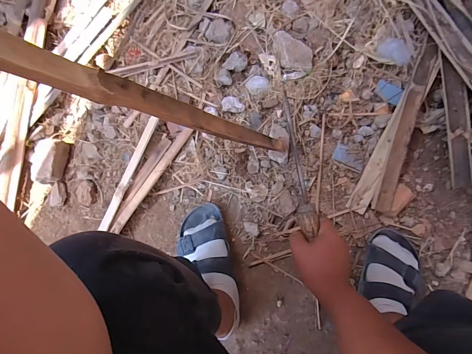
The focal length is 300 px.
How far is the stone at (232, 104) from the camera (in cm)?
68.7
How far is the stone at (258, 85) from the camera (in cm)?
67.7
